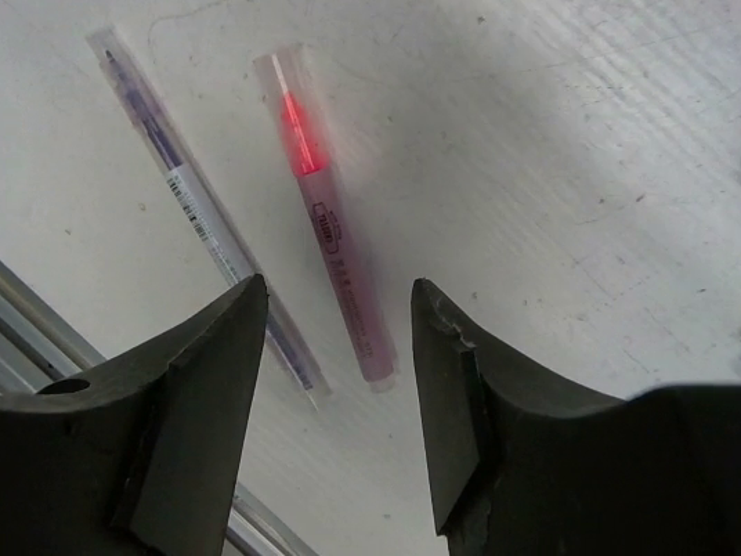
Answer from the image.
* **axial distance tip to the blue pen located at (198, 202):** 0.046 metres
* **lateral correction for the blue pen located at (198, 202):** left
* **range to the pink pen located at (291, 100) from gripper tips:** 0.068 metres
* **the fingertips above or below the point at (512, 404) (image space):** above
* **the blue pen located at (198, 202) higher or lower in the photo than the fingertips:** higher
